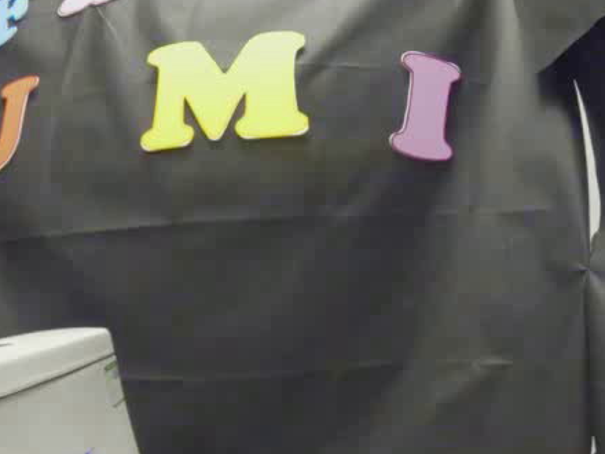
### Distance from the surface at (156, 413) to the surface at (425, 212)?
89.3 centimeters

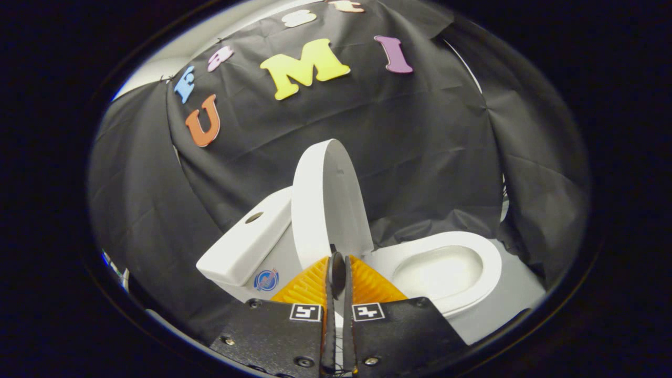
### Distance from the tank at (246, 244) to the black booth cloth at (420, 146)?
93.6 centimeters

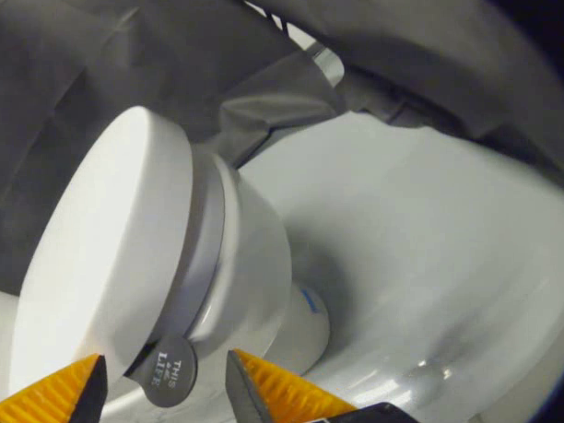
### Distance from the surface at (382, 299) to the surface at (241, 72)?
75.9 centimeters

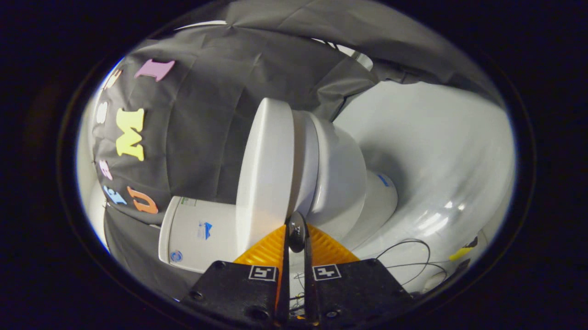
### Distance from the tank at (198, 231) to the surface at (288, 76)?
96.9 centimeters

